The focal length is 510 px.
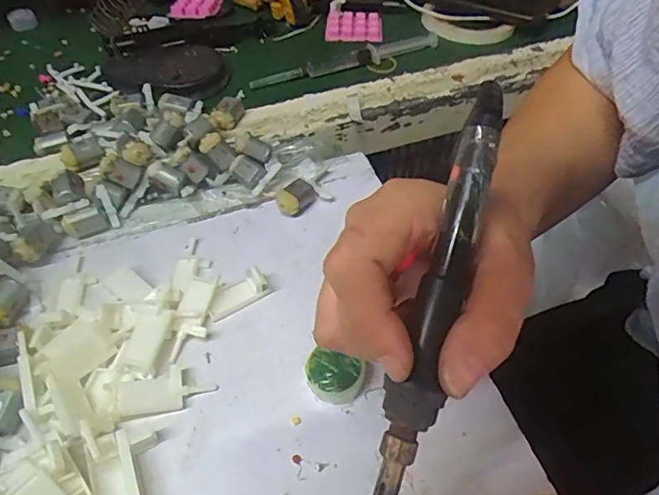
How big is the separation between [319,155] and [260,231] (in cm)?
8.6

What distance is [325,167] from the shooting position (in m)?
0.405

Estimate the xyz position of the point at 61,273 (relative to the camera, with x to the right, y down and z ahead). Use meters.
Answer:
(-0.180, 0.018, 0.346)

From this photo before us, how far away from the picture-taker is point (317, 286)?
0.341m

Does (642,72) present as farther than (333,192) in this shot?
No

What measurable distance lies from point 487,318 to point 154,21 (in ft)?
1.694

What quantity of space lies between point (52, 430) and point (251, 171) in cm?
20.9

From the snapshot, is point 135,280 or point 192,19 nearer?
point 135,280

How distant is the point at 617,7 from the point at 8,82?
1.656ft

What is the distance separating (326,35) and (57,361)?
0.397 meters

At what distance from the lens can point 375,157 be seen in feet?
1.542

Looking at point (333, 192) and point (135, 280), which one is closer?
point (135, 280)

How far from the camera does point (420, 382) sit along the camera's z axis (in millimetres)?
178

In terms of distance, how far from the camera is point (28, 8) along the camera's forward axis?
542 millimetres

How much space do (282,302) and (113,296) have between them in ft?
0.356

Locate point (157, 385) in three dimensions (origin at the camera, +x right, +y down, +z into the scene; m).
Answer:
(-0.097, 0.078, 0.290)

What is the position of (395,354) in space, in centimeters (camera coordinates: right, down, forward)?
(2.2, 3.6, 17.0)

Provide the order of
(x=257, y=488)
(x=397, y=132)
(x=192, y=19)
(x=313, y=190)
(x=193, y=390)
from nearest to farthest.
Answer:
(x=257, y=488) → (x=193, y=390) → (x=313, y=190) → (x=397, y=132) → (x=192, y=19)

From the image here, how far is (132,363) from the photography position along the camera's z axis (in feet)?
0.985

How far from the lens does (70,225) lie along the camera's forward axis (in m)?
0.359

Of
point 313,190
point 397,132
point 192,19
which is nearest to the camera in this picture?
point 313,190

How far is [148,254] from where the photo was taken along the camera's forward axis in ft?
1.185

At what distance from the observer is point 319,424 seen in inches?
11.12
